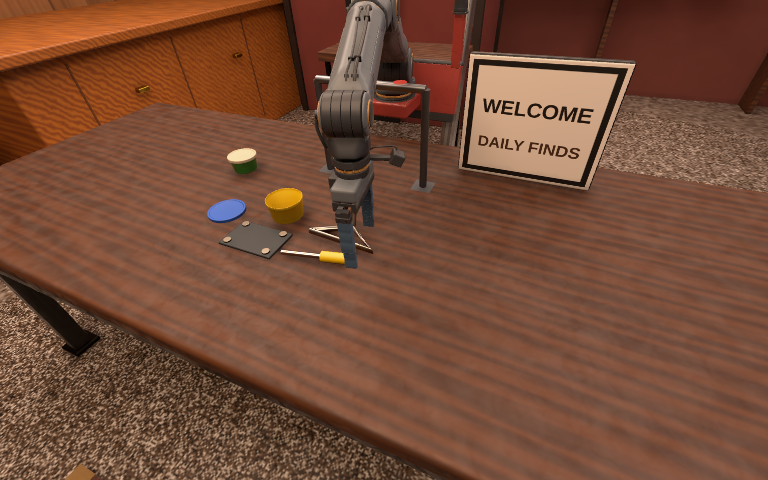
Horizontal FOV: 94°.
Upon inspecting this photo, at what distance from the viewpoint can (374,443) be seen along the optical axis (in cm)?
56.1

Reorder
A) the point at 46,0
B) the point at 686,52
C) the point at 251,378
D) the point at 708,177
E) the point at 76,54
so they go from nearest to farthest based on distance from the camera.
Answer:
the point at 251,378
the point at 76,54
the point at 708,177
the point at 46,0
the point at 686,52

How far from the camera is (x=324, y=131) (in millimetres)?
586

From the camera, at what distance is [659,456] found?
0.51 metres

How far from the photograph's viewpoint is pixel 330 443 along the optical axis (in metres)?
1.27

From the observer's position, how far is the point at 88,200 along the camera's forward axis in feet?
3.60

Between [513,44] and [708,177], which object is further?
[513,44]

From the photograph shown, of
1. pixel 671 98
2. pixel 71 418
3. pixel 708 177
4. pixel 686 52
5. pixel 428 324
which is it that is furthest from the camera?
pixel 671 98

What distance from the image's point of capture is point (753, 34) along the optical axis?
3.12 metres

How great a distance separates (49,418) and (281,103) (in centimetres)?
304.3

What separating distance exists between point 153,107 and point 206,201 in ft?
3.33

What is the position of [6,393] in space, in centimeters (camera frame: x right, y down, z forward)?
(-153.4, 62.4, 146.4)

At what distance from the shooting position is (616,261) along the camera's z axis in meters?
0.81

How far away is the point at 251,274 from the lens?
32.32 inches

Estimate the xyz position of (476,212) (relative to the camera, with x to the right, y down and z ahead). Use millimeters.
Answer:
(249, -74, 968)

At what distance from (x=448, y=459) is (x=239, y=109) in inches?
129.44

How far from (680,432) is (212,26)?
3.37 m

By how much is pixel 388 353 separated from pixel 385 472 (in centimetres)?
78.3

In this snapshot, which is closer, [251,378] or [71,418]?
[251,378]

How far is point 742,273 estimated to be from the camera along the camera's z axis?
76.3 centimetres

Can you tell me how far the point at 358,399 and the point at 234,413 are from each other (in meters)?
1.02

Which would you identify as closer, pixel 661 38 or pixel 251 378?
pixel 251 378

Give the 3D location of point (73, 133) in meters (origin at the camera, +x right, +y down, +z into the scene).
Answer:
(-1.783, -0.612, 2.068)
